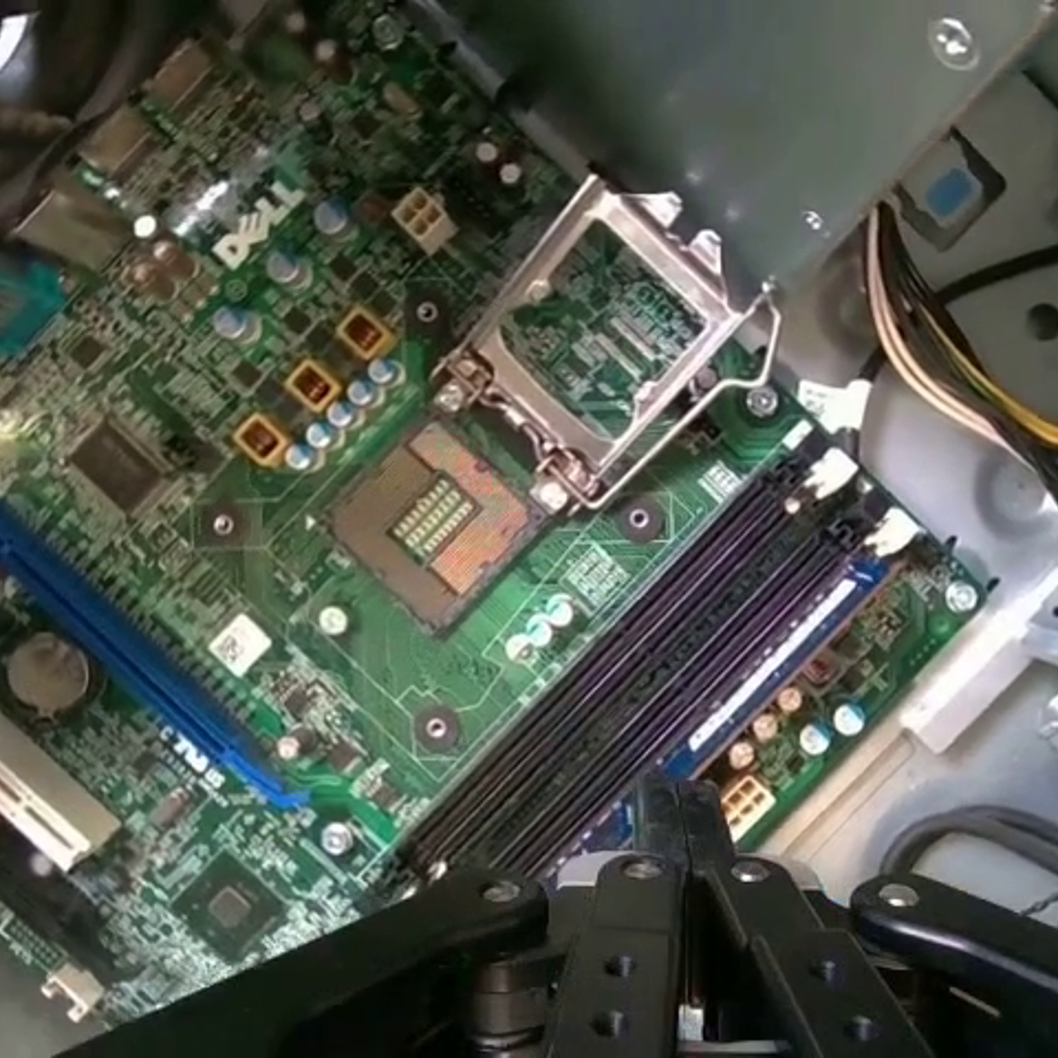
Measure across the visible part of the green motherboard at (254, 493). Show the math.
Physical span ≈ 19.9 cm
Edges: (30, 735), (557, 168)
Span in pixels = √((557 - 30)² + (735 - 168)²) = 774 px
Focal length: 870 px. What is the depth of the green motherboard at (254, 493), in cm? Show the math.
Distance = focal length · physical span / span in pixels = 870 · 19.9 / 774 = 22.4 cm
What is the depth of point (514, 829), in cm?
22.1
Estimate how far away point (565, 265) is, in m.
0.220
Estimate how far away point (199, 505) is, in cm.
22.1
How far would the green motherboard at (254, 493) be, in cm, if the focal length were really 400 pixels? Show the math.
Distance = focal length · physical span / span in pixels = 400 · 19.9 / 774 = 10.3 cm
